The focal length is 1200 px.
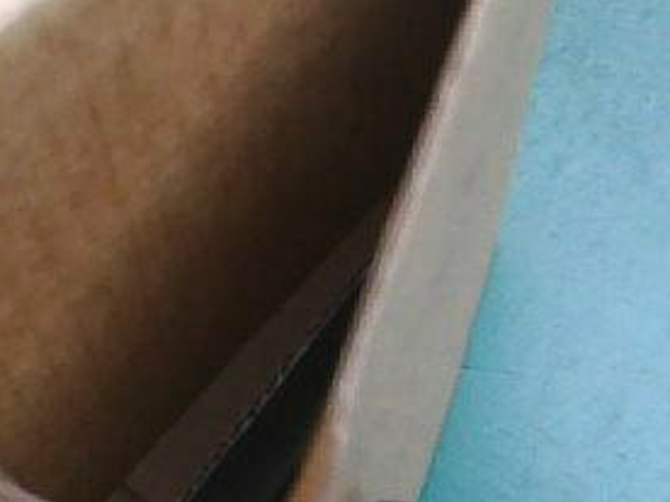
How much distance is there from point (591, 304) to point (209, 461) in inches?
3.52

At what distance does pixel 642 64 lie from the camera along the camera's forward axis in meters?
0.283

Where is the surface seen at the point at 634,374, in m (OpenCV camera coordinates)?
(0.062, 0.026, 0.266)

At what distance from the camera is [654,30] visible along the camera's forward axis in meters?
0.285

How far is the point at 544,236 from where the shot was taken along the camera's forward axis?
0.902ft

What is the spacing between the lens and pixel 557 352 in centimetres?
26.8

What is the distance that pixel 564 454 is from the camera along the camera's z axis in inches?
10.34

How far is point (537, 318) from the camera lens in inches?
10.65

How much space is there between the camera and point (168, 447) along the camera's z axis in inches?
10.35

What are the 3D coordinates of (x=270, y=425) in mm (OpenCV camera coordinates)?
(-14, 38, 263)

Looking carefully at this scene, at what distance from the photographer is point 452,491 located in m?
0.263

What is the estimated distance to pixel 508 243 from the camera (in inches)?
10.82

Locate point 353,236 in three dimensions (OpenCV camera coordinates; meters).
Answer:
(0.004, -0.003, 0.275)
